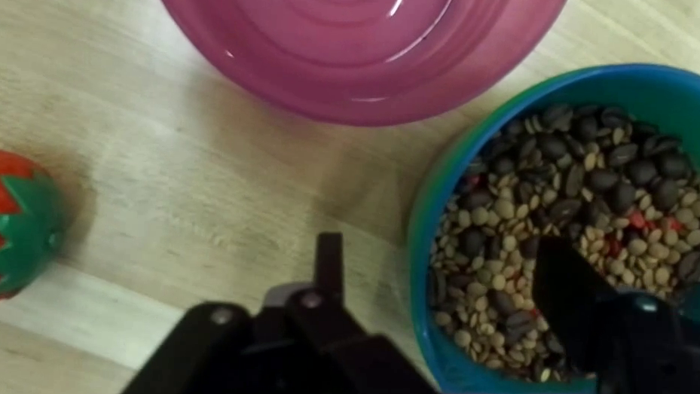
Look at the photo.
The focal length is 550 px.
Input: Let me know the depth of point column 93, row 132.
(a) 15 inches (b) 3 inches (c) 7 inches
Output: (c) 7 inches
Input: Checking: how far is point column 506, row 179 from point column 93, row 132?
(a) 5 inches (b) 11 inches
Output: (a) 5 inches
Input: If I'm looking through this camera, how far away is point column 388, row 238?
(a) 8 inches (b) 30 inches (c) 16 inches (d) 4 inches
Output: (a) 8 inches
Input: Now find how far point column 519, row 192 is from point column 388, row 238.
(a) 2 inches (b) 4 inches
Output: (a) 2 inches
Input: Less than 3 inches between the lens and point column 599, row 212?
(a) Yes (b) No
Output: (b) No
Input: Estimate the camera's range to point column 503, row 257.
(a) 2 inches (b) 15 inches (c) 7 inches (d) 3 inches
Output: (c) 7 inches
